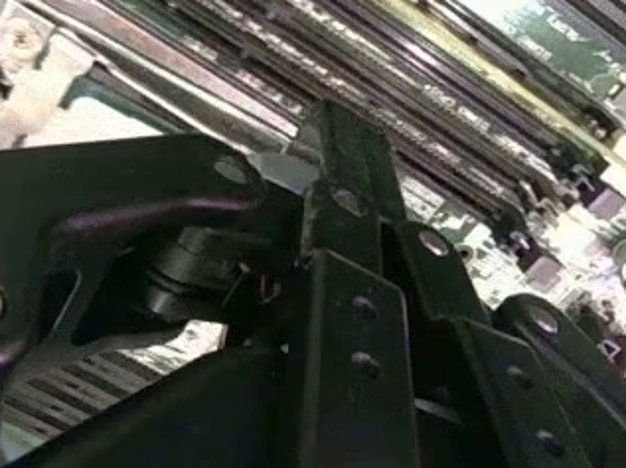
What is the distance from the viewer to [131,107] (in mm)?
170

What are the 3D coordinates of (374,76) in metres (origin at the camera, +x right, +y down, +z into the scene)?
(0.013, -0.035, 0.172)

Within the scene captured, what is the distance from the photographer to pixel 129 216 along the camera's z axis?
9.7 cm

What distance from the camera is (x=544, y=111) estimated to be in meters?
0.173

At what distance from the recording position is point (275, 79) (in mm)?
171

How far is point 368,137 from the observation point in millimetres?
155

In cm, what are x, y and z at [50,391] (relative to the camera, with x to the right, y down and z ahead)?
(-7.3, 4.4, 21.8)

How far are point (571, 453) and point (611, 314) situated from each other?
0.127 meters

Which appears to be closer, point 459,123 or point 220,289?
point 220,289

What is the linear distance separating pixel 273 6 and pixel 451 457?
10.6cm

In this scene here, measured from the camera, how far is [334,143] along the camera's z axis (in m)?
0.146

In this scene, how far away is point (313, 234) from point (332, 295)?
0.019 meters

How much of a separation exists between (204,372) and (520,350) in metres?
0.043

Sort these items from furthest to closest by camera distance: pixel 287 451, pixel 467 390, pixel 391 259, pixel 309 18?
pixel 309 18 > pixel 391 259 > pixel 467 390 > pixel 287 451

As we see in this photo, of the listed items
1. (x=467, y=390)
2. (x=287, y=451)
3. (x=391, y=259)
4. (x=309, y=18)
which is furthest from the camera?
(x=309, y=18)

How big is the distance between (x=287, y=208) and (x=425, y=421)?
0.044 m

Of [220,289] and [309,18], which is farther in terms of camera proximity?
[309,18]

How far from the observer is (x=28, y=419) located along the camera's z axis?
22.2 centimetres

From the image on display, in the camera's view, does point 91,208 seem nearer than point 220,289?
Yes

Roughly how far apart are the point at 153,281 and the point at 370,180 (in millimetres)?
47

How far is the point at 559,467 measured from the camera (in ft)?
0.281

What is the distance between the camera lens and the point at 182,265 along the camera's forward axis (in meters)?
0.110

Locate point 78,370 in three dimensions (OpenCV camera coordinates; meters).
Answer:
(-0.064, 0.037, 0.214)
